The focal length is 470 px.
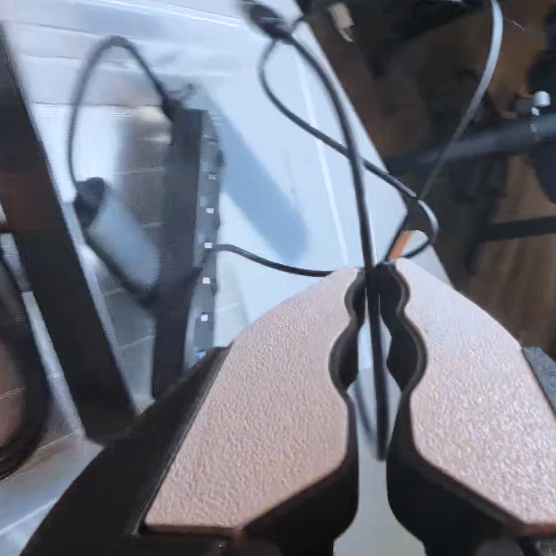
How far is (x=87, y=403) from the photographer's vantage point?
0.269 meters

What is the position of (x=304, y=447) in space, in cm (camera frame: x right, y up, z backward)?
(0.5, -2.7, -7.4)

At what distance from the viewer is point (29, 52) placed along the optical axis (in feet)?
0.789

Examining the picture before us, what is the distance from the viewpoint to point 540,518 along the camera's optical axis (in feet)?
0.183

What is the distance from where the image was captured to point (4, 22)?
21.6cm

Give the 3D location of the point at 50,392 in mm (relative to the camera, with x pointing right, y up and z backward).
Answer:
(-115, -62, -280)

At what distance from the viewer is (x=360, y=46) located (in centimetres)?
166.7

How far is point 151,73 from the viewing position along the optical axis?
0.922 ft

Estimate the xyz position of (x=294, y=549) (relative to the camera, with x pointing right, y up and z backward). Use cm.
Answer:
(0.3, -4.1, -6.9)

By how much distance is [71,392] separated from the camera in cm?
28.1

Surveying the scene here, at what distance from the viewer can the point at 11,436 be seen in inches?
10.62

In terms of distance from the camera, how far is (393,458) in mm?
77
